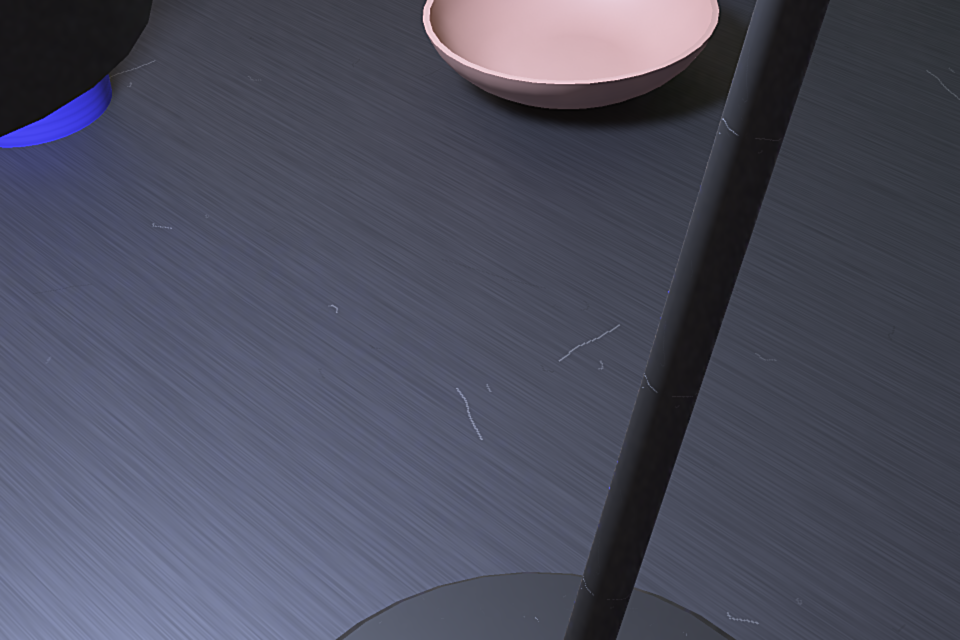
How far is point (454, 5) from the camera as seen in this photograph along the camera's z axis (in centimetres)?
72.3

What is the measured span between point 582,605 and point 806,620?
133 mm

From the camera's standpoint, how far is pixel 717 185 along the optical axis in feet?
0.91

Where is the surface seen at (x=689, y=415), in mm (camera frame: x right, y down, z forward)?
(43, 20, 311)

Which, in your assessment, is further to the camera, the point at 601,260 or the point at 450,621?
the point at 601,260

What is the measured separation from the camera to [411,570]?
475mm

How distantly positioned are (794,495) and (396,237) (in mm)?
206

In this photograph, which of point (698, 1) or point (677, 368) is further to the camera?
point (698, 1)

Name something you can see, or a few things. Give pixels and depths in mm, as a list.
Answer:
- bowl (569, 46): 725 mm

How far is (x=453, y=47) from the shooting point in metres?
0.70

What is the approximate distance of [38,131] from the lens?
0.68 metres

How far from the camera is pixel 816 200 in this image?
2.045 ft

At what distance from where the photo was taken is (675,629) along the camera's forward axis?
43.0 cm

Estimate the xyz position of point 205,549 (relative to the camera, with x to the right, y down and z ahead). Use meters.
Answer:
(-0.089, 0.074, 0.486)

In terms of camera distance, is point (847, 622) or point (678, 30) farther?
point (678, 30)

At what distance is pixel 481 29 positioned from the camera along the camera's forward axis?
0.73 meters

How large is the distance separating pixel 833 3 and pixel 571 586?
0.42 m

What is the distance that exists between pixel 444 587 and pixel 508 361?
12.6cm
